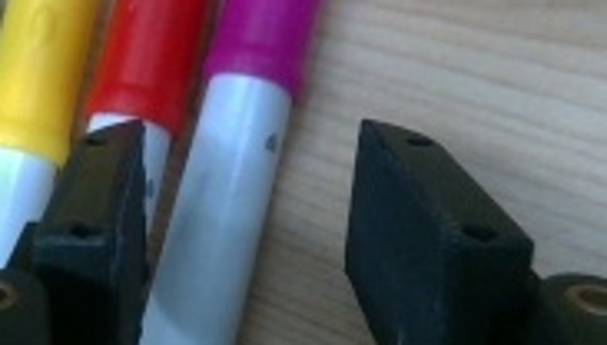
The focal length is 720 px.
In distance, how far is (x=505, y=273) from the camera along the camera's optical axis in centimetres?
7.5

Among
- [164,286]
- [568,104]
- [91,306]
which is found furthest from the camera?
[568,104]

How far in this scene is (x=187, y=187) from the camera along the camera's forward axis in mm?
115

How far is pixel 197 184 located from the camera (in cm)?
11.5

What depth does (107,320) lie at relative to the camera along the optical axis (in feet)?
0.24

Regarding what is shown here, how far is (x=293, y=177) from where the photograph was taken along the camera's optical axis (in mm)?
129

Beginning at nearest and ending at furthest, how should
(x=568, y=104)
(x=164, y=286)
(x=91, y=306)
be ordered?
(x=91, y=306)
(x=164, y=286)
(x=568, y=104)

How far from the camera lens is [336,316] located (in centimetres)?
12.2

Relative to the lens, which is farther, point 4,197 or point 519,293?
point 4,197

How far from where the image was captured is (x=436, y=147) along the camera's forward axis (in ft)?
0.30

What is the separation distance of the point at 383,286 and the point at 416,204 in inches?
0.58

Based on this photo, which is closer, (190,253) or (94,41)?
(190,253)

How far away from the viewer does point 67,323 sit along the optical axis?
0.234ft

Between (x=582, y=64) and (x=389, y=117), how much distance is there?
0.03m

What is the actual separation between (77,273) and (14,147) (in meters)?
0.06

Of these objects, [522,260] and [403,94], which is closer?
[522,260]

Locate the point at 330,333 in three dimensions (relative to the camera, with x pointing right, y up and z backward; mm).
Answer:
(4, -26, -122)

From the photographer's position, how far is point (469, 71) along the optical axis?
0.437 ft

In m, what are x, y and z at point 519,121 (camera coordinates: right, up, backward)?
(0.036, 0.009, -0.131)

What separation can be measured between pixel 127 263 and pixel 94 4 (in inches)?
2.59

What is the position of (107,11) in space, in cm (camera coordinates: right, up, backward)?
(-3.8, 3.2, -13.6)
